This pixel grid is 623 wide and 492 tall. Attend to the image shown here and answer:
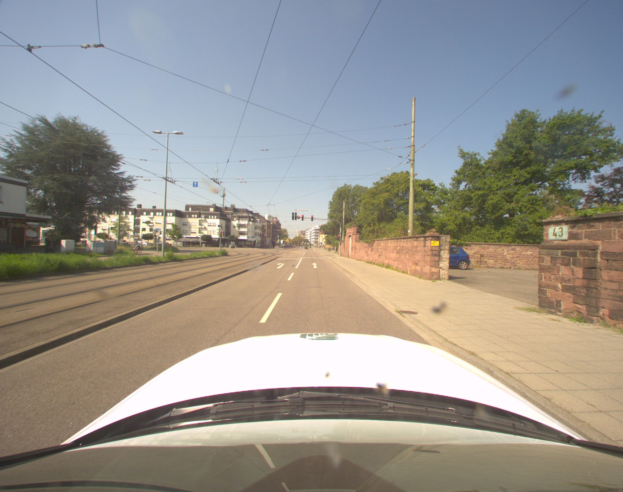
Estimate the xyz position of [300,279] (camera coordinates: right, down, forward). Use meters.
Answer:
(-0.74, 1.60, 11.02)

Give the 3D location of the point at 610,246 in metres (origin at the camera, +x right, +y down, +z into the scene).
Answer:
(5.29, 0.03, 4.18)

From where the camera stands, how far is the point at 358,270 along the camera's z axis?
13656mm

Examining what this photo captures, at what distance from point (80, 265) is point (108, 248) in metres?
18.7

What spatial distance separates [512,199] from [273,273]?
26482mm

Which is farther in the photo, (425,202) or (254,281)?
(425,202)

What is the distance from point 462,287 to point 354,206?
3943cm

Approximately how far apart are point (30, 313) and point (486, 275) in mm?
17118

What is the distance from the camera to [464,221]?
2799 centimetres

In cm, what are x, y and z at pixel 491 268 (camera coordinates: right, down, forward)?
(1277, 172, 1694)

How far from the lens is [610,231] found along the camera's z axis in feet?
13.8

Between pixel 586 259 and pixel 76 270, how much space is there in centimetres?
1755

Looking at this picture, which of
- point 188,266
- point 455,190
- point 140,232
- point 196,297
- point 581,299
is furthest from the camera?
point 140,232

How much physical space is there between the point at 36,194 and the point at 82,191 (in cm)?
425

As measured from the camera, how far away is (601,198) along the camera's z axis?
120 ft

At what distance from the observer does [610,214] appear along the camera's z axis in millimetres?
4146

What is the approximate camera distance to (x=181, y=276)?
35.1 feet

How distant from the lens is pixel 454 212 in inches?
1149

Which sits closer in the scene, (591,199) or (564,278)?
(564,278)

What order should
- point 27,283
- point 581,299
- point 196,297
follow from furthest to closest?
point 27,283
point 196,297
point 581,299

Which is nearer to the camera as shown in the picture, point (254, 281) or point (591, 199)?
point (254, 281)

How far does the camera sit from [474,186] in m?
28.2

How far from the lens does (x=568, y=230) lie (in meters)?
4.85
